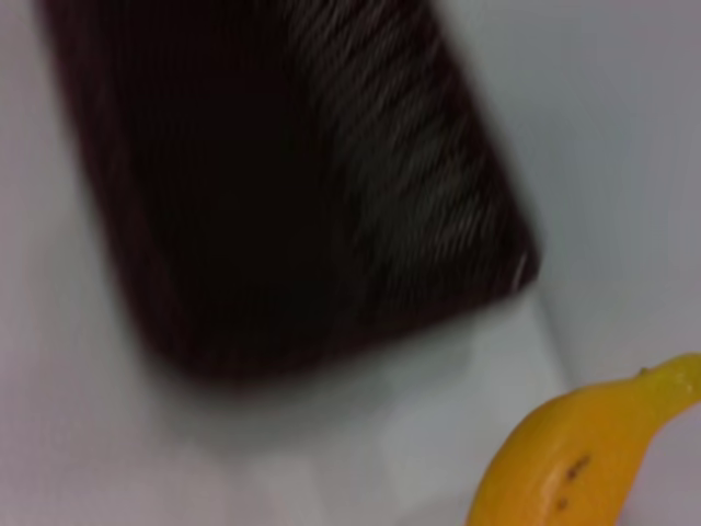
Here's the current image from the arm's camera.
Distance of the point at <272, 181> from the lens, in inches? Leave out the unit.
17.0
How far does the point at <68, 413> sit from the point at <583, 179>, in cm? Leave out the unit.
38.0
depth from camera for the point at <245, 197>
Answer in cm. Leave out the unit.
41.5
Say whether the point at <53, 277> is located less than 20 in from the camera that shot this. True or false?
true
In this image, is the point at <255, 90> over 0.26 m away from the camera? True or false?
true
